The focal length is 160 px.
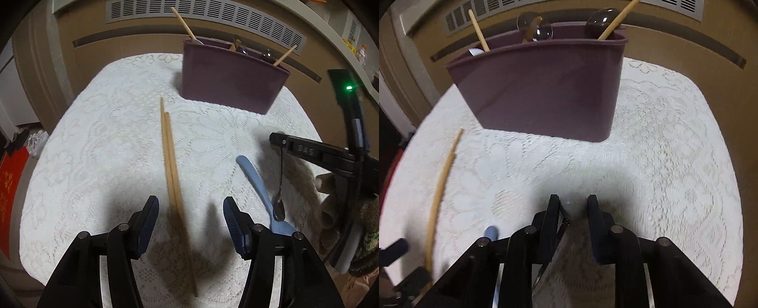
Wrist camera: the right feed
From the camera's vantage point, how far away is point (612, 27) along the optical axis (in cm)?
9.9

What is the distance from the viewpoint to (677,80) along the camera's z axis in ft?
0.724

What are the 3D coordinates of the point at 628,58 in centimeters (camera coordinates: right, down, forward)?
(11.5, -18.9, 25.5)

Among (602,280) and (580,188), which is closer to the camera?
(602,280)

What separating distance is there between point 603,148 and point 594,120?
3.3 centimetres

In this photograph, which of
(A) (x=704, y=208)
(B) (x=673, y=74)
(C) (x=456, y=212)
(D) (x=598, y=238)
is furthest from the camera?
(B) (x=673, y=74)

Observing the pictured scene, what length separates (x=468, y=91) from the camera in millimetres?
142

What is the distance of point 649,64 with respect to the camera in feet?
0.797

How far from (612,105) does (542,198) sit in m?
0.102

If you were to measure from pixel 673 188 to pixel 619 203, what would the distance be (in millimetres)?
58

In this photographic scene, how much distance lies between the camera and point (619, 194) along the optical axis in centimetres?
13.0

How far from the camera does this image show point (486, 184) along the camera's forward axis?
147 mm

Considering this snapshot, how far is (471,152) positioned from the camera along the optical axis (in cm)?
17.4

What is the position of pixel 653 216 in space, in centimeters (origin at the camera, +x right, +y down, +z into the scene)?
(7.3, 5.3, 11.4)

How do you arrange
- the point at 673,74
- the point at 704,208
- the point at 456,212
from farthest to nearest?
the point at 673,74 → the point at 456,212 → the point at 704,208

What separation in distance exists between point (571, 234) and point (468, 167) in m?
0.139

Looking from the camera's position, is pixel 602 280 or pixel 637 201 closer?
pixel 602 280

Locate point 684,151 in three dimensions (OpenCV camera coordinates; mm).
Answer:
(130, -3, 144)

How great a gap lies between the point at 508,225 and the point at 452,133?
0.181 m

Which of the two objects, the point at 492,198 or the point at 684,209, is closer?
the point at 684,209

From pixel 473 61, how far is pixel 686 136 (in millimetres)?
243

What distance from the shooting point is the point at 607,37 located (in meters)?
0.109

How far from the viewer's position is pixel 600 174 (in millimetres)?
142
